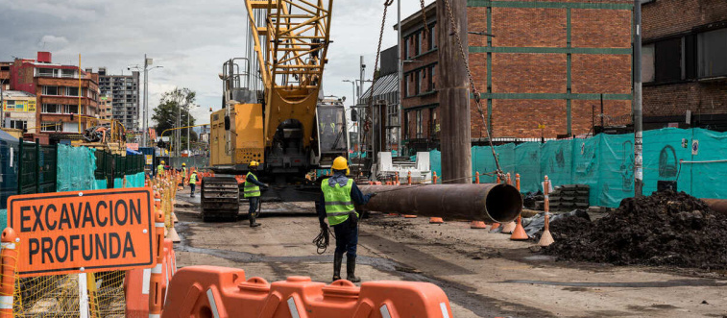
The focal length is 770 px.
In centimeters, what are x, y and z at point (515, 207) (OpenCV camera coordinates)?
(200, 64, 1016)

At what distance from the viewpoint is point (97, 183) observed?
18.1 metres

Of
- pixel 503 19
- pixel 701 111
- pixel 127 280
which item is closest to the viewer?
pixel 127 280

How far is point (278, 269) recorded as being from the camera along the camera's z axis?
37.6 ft

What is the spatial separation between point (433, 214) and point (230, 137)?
12.7 metres

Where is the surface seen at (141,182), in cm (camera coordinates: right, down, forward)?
(-828, 86, 2883)

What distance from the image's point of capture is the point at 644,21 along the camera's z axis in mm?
30858

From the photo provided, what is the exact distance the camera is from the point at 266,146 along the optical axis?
21.7 m

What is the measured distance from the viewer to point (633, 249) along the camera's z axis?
12047mm

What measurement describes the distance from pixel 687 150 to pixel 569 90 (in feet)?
108

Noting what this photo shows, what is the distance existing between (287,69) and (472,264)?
10.4 metres

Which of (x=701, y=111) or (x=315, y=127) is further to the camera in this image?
(x=701, y=111)

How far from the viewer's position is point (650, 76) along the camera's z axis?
3057 cm

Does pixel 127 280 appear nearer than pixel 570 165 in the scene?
Yes

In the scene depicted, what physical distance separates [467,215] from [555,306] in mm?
1984

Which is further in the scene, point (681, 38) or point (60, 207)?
point (681, 38)

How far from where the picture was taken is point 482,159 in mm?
30278

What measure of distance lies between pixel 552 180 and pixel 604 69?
91.5 ft

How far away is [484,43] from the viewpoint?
4795cm

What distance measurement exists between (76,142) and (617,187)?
30164mm

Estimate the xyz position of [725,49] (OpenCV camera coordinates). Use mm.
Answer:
(12748, -3855, 27188)

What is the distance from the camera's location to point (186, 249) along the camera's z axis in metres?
14.2

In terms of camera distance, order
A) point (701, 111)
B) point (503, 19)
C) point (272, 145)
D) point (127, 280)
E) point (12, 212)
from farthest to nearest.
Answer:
point (503, 19)
point (701, 111)
point (272, 145)
point (127, 280)
point (12, 212)
